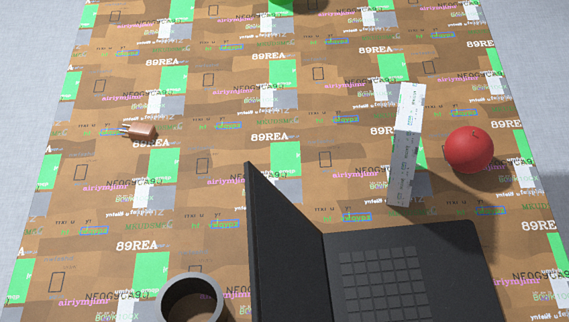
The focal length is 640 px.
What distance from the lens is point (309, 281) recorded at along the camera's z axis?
838mm

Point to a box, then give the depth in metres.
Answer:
(405, 143), 0.874 metres

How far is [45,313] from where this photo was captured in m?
0.910

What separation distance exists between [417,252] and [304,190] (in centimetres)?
20.4

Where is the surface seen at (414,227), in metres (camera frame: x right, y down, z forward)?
(0.192, 0.099, 0.951)

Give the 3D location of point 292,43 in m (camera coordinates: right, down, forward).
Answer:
(0.016, -0.225, 1.238)

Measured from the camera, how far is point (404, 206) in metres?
0.988

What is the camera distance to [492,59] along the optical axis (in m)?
1.182

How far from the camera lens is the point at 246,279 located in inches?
36.48

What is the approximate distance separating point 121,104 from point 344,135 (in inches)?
15.99

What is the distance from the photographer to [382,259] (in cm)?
92.1

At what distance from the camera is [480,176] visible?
40.10 inches

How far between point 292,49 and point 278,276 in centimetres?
58.6

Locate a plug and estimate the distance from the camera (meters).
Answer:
[140, 131], 1.092 meters

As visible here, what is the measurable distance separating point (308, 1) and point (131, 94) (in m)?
0.412

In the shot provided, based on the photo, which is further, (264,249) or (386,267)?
(386,267)

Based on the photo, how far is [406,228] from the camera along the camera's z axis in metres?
0.952

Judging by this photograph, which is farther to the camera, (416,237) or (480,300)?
(416,237)

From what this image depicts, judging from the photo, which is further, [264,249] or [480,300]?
[480,300]
